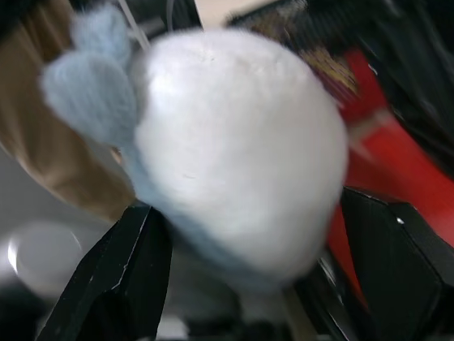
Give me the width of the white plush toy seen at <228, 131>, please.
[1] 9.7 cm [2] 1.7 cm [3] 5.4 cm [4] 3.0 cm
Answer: [3] 5.4 cm
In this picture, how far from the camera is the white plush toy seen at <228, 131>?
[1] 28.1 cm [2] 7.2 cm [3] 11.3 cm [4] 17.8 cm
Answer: [2] 7.2 cm
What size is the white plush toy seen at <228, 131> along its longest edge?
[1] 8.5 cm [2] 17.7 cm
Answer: [1] 8.5 cm
